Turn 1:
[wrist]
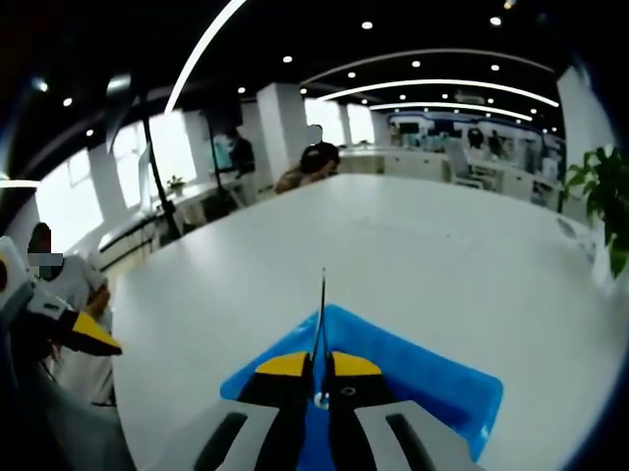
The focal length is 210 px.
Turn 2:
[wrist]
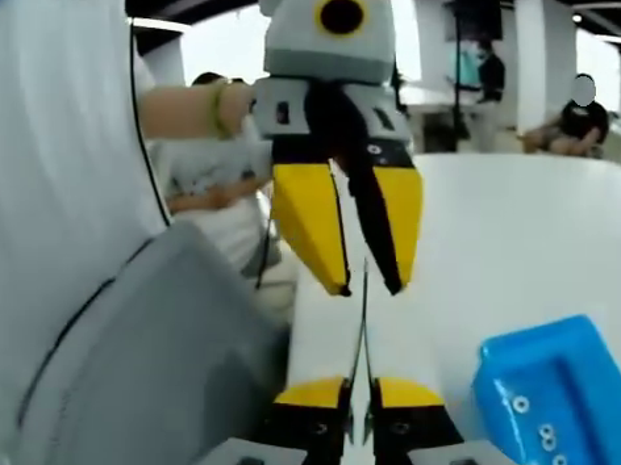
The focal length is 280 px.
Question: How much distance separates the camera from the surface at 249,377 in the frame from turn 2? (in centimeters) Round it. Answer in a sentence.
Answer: It's about 23 centimeters away.

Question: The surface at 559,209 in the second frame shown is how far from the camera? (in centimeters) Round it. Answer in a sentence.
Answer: The depth is 38 centimeters.

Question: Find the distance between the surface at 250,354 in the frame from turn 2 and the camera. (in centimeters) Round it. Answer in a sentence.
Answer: I'd estimate 25 centimeters.

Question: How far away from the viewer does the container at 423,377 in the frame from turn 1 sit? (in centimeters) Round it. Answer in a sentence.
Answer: The container at 423,377 in the frame from turn 1 sits about 13 centimeters away.

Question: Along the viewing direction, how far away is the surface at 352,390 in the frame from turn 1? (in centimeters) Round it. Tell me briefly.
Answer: About 7 centimeters from the camera.

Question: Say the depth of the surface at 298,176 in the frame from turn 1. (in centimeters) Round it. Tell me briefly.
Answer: Depth: 220 centimeters.

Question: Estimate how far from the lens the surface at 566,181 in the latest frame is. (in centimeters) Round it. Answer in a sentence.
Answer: It's about 47 centimeters away.

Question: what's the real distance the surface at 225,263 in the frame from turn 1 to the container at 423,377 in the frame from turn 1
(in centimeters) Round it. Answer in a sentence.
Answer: My estimate is 39 centimeters.

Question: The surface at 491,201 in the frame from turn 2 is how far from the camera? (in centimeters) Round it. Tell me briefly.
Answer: Roughly 44 centimeters from the viewpoint.

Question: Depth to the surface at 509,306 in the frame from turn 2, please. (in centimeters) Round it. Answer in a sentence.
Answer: It's about 25 centimeters away.

